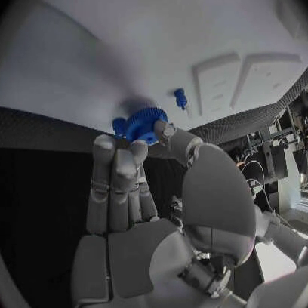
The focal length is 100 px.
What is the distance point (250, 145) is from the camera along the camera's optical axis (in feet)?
2.552

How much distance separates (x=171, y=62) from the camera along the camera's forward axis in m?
0.081

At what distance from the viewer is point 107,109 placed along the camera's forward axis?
12.4cm

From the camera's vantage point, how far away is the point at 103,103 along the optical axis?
112mm

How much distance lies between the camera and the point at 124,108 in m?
0.132

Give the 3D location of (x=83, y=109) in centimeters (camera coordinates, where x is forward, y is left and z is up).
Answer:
(10.8, 8.9, 4.6)

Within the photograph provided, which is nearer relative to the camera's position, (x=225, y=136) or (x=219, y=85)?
(x=219, y=85)

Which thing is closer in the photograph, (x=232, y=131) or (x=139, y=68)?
(x=139, y=68)

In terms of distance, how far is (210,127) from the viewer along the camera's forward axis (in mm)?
273

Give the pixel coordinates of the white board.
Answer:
(72, 48)

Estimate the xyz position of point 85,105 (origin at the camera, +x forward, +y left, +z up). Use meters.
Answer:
(0.104, 0.083, 0.048)

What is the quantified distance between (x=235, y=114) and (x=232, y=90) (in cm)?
12.3

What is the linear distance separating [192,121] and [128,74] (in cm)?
16.2

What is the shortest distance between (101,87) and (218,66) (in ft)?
0.394

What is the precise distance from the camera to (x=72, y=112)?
0.340 feet

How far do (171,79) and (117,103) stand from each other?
7.0 centimetres

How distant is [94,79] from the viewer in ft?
0.255

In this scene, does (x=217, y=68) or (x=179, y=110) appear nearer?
(x=217, y=68)
